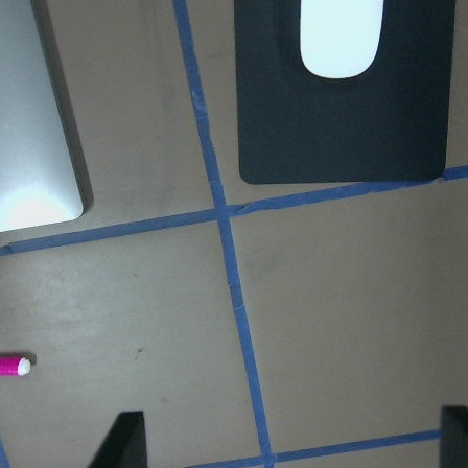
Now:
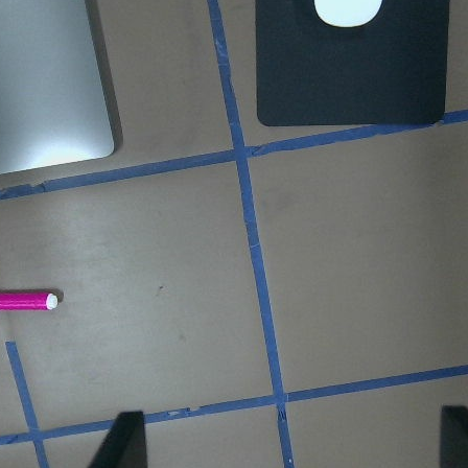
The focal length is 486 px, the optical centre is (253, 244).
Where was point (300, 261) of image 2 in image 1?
[287, 324]
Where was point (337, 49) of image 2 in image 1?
[327, 101]
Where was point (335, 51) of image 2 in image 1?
[325, 103]
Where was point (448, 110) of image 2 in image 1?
[449, 165]
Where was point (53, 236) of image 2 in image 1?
[23, 299]
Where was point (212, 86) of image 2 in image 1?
[189, 141]
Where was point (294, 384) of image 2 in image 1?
[283, 445]
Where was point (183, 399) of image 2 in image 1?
[167, 460]
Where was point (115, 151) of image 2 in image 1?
[84, 213]
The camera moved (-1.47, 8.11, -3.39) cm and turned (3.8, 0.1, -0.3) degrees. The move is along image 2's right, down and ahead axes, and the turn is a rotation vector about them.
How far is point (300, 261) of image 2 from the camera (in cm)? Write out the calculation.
Same point in image 1: (287, 324)
Lens distortion: small
Corrected for the turn = (287, 324) rotated by (-3.8, -0.1, 0.3) degrees = (286, 358)
Disparity in y = 358 - 261 = 97 px
Pixels from centre = 358 - 244 = 114 px
Depth = (focal length * move down - pixels from centre * move ahead) / disparity = (486 * 8.11 - 114 * (-3.39)) / 97 = (3941.46 - (-386.46)) / 97 = 4327.92 / 97 = 44.6 cm
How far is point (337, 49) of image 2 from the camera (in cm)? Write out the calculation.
Same point in image 1: (327, 101)
Lens distortion: small
Corrected for the turn = (327, 101) rotated by (-3.8, -0.1, 0.3) degrees = (326, 136)
Disparity in y = 136 - 49 = 87 px
Pixels from centre = 136 - 244 = -108 px
Depth = (focal length * move down - pixels from centre * move ahead) / disparity = (486 * 8.11 - (-108) * (-3.39)) / 87 = (3941.46 - 366.12) / 87 = 3575.34 / 87 = 41.1 cm
